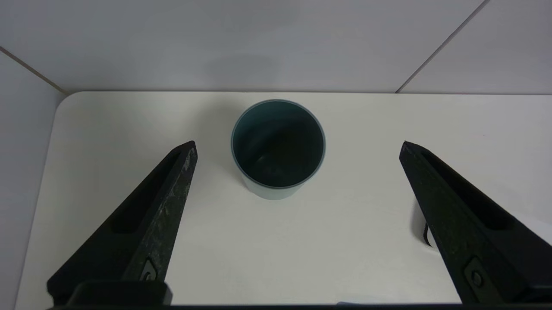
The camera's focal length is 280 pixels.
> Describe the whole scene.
Two black gripper fingers reach in from the lower left and lower right over a white surface. A round, open-topped, dark teal container stands on the surface near the back edge, in front of pale panels. Part of a dark and white object shows beside the right finger, and a bit of something blue peeks in at the bottom edge.
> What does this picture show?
A dark teal cup stands on a white surface between the two black fingers of a gripper, with pale panels behind it.
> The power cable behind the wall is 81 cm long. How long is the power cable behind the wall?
81 cm
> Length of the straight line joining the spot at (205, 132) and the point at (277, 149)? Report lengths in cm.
8.7 centimetres
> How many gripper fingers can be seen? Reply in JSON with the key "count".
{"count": 2}
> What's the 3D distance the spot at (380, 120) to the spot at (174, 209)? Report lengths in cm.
29.6 centimetres
